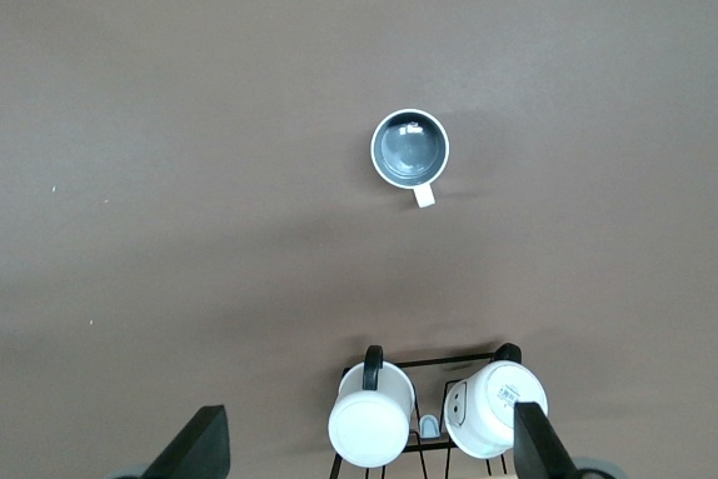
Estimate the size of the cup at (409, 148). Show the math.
Physical span ≈ 9.0 cm
Edge pixels: (398, 187), (421, 112)
Span in the image = √((421 - 398)² + (187 - 112)²) = 78 px
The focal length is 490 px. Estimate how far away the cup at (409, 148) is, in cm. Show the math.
Depth = focal length · physical span / span in the image = 490 · 9.0 / 78 = 56.5 cm
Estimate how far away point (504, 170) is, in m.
0.607
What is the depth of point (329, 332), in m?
0.662
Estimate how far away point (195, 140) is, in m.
0.613
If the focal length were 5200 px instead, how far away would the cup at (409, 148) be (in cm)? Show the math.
Depth = focal length · physical span / span in the image = 5200 · 9.0 / 78 = 600.0 cm
